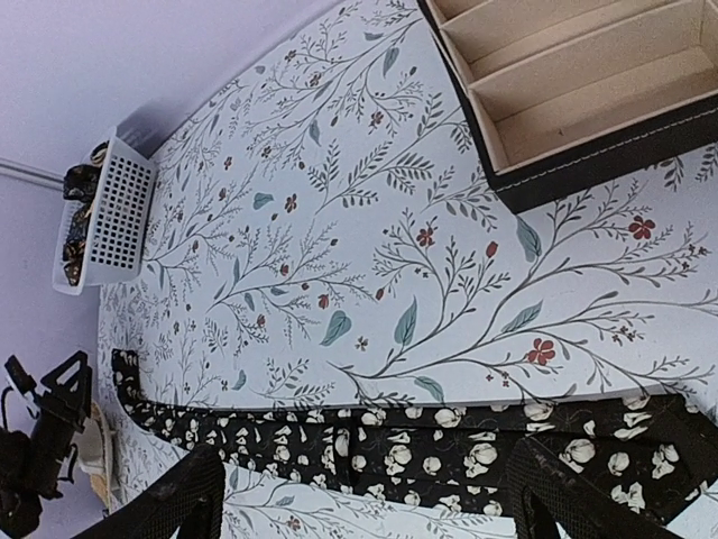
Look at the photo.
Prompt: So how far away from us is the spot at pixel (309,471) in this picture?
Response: It's roughly 0.270 meters from the lens.

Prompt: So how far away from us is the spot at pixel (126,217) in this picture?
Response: It's roughly 0.506 meters from the lens.

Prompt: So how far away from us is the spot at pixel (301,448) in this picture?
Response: It's roughly 0.275 meters from the lens.

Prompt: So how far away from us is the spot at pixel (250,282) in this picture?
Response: It's roughly 0.357 meters from the lens.

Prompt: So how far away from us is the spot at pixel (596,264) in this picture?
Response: It's roughly 0.184 meters from the lens.

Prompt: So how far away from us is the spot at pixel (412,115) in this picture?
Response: It's roughly 0.276 meters from the lens.

